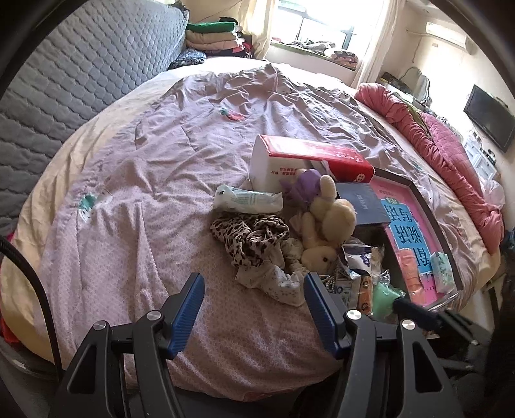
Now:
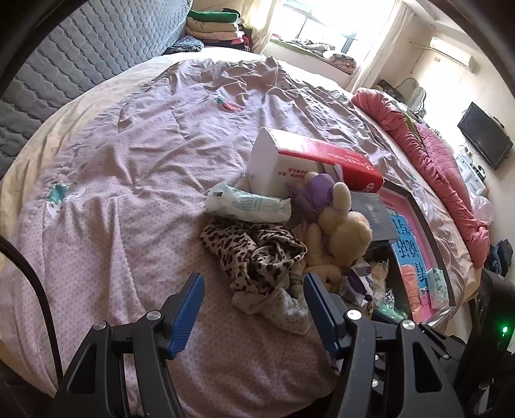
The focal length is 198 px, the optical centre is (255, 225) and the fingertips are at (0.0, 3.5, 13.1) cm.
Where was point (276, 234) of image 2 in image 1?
[266, 220]
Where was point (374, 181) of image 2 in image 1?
[364, 172]
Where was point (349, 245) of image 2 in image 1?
[337, 227]
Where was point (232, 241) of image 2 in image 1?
[233, 229]
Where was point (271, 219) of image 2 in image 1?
[266, 210]
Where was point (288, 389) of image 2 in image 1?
[286, 358]
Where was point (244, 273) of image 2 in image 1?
[240, 250]
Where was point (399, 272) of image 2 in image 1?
[393, 254]
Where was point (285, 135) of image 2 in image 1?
[277, 140]
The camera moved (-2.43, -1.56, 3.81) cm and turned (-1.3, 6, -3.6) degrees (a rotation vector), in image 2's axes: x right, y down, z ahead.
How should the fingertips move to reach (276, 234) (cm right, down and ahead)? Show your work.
Match in image 1: (266, 220)
Lens distortion: small
Corrected for the turn = (266, 220) rotated by (1.3, -6, 3.6) degrees = (246, 216)
Parallax in x = 246 − 276 = -30 px
Pixels from centre = 246 − 255 = -9 px
Depth = (focal length × move right − pixels from centre × move ahead) ÷ parallax = (198 × (-2.43) − (-9) × 3.81) ÷ (-30) = (-481.14 − (-34.29)) ÷ (-30) = -446.85 ÷ (-30) = 14.9 cm
Right of the camera = (x − centre x) × depth ÷ focal length = (276 − 255) × 14.9 ÷ 198 = 1.6 cm
Down from the camera = (y − centre y) × depth ÷ focal length = (234 − 225) × 14.9 ÷ 198 = 0.7 cm
Offset = (right, down, depth) − fingertips = (1.6, 0.7, 14.9) − (0.0, 3.5, 13.1) = (1.6, -2.8, 1.8) cm
Is that point where the fingertips would close? no
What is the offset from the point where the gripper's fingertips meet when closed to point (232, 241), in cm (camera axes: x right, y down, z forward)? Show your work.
Match in image 1: (233, 229)
Lens distortion: small
Corrected for the turn = (233, 229) rotated by (1.3, -6, 3.6) degrees = (212, 222)
Parallax in x = 212 − 232 = -20 px
Pixels from centre = 212 − 255 = -43 px
Depth = (focal length × move right − pixels from centre × move ahead) ÷ parallax = (198 × (-2.43) − (-43) × 3.81) ÷ (-20) = (-481.14 − (-163.83)) ÷ (-20) = -317.31 ÷ (-20) = 15.9 cm
Right of the camera = (x − centre x) × depth ÷ focal length = (232 − 255) × 15.9 ÷ 198 = -1.8 cm
Down from the camera = (y − centre y) × depth ÷ focal length = (241 − 225) × 15.9 ÷ 198 = 1.3 cm
Offset = (right, down, depth) − fingertips = (-1.8, 1.3, 15.9) − (0.0, 3.5, 13.1) = (-1.8, -2.2, 2.8) cm
Is that point where the fingertips would close? no
